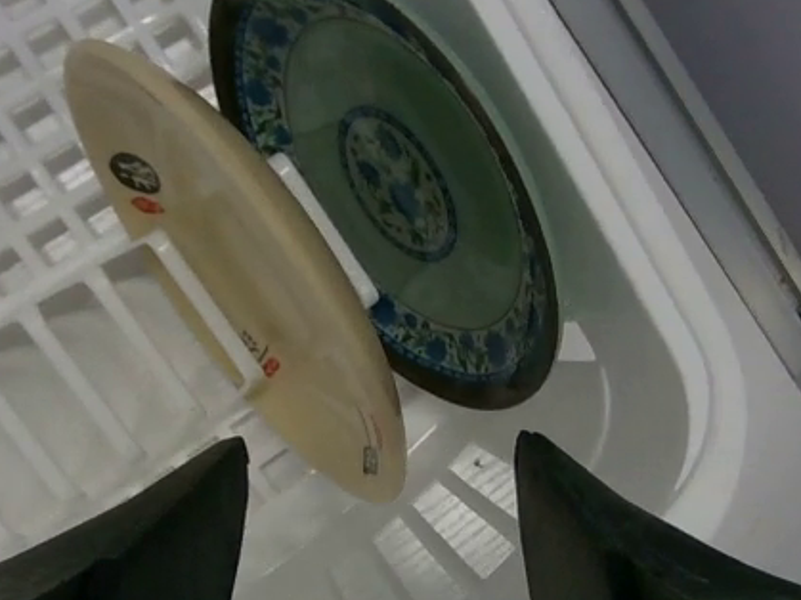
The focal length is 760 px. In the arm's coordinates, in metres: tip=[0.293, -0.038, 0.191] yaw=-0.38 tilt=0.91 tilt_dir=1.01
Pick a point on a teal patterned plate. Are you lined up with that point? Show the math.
Teal patterned plate: at (404, 178)
Going straight down, the gripper lands at: (328, 419)
Gap right in the image ≈ 0.021 m
Gap up in the image ≈ 0.073 m
Image right, in the arm's axes = (cos(yaw), sin(yaw)) = (cos(-0.38), sin(-0.38)) = (0.929, -0.371)
Image up, in the arm's axes = (-sin(yaw), cos(yaw)) = (0.371, 0.929)
Move = gap right × image right + gap up × image up = 0.021 × (0.929, -0.371) + 0.073 × (0.371, 0.929) = (0.047, 0.060) m
Target = tip + move = (0.293, -0.038) + (0.047, 0.060) = (0.340, 0.022) m
Length of the move = √(0.047² + 0.060²) = 0.076 m
Lined up (within 0.02 m)? 0.076 ≥ 0.02, so no
